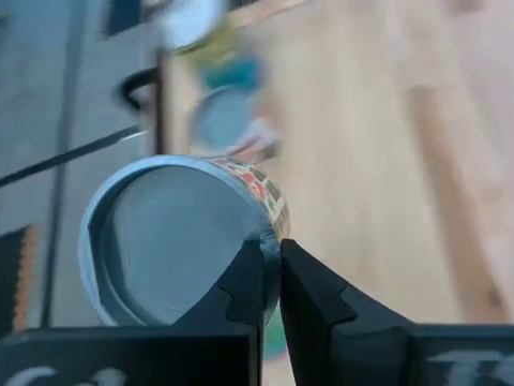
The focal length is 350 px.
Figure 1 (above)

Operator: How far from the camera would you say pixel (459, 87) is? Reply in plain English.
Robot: Around 0.43 m.
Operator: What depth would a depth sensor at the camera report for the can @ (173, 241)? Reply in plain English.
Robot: 0.12 m.
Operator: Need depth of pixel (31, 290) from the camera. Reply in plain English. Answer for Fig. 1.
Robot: Roughly 1.82 m.
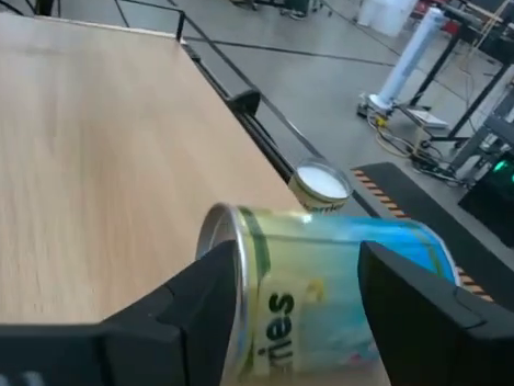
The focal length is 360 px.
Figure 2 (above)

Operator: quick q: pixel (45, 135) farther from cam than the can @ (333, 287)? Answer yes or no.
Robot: Yes
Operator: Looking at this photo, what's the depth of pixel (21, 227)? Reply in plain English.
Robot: I'd estimate 0.17 m.
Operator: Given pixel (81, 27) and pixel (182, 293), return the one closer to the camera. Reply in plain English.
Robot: Pixel (182, 293), by the look of it.
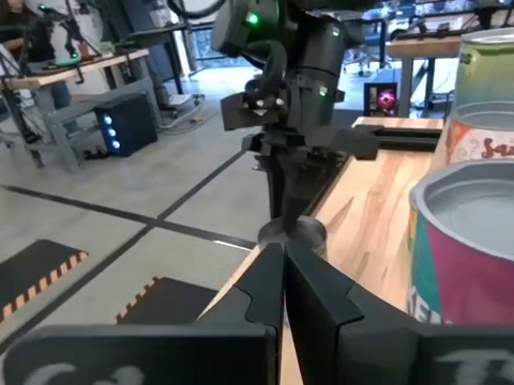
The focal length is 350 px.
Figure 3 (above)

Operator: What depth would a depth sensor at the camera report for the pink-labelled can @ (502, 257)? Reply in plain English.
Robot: That's 0.09 m.
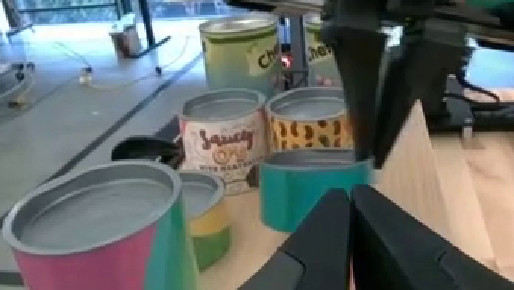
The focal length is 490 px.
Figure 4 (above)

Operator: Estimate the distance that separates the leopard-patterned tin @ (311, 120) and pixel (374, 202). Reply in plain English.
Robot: 0.22 m or so.
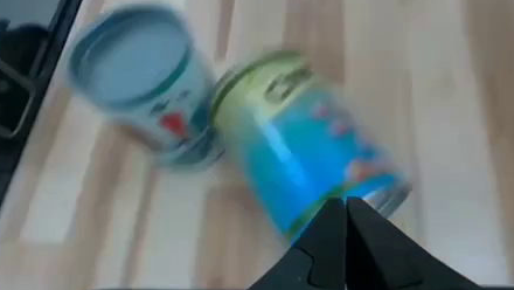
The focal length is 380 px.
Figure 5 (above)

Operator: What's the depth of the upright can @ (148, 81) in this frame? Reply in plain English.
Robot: Maybe 0.20 m.
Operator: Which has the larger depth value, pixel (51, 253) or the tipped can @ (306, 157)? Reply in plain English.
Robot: Looks like pixel (51, 253).
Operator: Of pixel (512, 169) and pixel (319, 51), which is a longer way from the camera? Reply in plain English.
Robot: The more distant is pixel (319, 51).
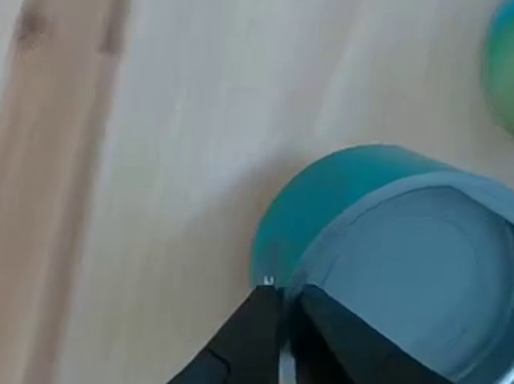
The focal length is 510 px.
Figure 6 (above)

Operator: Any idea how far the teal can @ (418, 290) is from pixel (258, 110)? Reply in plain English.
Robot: Straight line: 0.18 m.
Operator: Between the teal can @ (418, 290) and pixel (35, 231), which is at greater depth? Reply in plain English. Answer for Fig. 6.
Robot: Pixel (35, 231), it's more distant.
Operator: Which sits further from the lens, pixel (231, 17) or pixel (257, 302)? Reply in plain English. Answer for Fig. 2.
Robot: It's pixel (231, 17).
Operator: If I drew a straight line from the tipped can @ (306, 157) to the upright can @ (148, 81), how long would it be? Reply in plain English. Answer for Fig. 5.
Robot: Approximately 0.09 m.
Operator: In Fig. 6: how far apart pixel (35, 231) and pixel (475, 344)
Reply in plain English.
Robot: That's roughly 0.22 m.
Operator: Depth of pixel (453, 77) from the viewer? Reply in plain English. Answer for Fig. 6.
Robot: 0.34 m from the camera.
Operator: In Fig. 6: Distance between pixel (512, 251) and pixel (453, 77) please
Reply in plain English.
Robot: ~0.22 m
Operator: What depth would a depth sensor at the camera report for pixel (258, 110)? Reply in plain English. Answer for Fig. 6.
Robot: Maybe 0.30 m.
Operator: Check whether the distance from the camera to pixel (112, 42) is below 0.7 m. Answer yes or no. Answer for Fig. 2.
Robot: Yes
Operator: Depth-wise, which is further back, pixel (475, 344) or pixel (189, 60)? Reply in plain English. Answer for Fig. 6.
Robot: I think pixel (189, 60).
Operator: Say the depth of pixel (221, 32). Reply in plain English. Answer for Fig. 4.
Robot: Looks like 0.38 m.
